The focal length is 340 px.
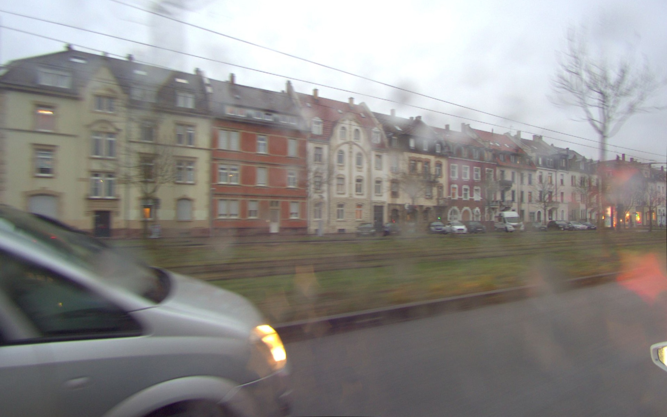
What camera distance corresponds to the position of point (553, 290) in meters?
6.90

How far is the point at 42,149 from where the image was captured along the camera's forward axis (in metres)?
28.7

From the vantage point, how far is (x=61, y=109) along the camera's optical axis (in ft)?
95.9

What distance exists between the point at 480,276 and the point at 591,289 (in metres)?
2.37

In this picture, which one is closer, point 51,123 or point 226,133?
point 51,123

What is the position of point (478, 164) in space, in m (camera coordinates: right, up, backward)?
(23.98, 7.53, -57.41)

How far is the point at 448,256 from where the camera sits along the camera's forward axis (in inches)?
492

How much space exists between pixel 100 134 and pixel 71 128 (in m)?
2.14

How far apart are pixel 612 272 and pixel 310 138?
3546cm

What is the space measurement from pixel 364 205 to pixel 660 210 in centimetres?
3748

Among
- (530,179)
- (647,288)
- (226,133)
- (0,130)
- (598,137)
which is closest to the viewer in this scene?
(647,288)

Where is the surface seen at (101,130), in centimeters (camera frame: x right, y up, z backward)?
(-2099, 689, -3060)

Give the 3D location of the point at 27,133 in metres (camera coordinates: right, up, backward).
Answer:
(-25.29, 6.10, -28.07)

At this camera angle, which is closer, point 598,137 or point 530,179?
point 598,137

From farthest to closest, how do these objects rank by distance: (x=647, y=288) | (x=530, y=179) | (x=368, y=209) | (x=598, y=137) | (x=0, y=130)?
(x=530, y=179) > (x=368, y=209) > (x=0, y=130) > (x=598, y=137) > (x=647, y=288)

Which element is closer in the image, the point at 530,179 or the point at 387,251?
the point at 387,251

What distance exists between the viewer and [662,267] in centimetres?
773

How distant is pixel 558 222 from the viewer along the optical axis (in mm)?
51039

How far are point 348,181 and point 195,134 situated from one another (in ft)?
61.2

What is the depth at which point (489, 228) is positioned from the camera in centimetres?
4371

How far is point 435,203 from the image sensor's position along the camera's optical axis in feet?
169

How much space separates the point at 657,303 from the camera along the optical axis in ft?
24.9

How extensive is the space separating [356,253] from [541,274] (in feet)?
23.2
